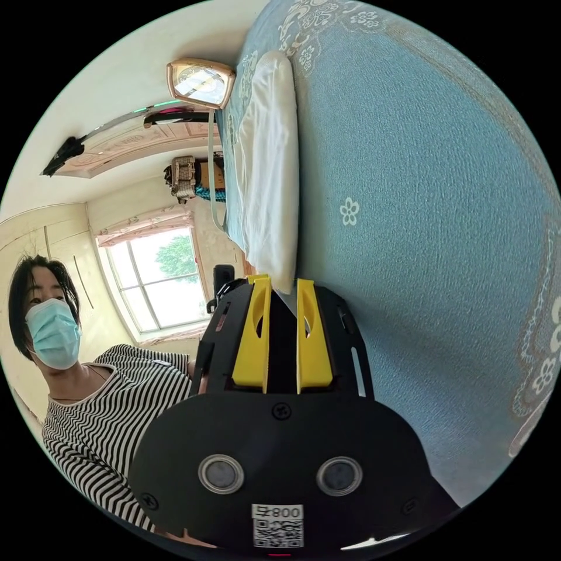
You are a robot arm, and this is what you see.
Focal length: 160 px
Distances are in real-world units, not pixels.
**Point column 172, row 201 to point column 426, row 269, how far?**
About 417.9 centimeters, straight-line.

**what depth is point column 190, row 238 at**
That's 348.4 centimeters.

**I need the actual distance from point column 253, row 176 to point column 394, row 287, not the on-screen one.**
41.1 centimeters

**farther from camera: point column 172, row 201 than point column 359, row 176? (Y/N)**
Y

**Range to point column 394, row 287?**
Looks like 11.4 centimeters.

